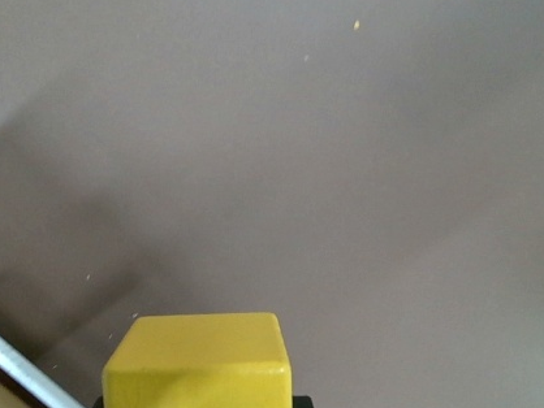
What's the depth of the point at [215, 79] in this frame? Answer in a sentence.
The point at [215, 79] is at a depth of 405 mm.

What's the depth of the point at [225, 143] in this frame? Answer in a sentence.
The point at [225, 143] is at a depth of 419 mm.

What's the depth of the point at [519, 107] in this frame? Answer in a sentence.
The point at [519, 107] is at a depth of 437 mm.

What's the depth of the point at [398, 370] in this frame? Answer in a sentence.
The point at [398, 370] is at a depth of 497 mm.

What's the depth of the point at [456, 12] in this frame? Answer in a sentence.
The point at [456, 12] is at a depth of 411 mm.

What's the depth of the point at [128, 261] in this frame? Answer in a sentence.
The point at [128, 261] is at a depth of 437 mm.

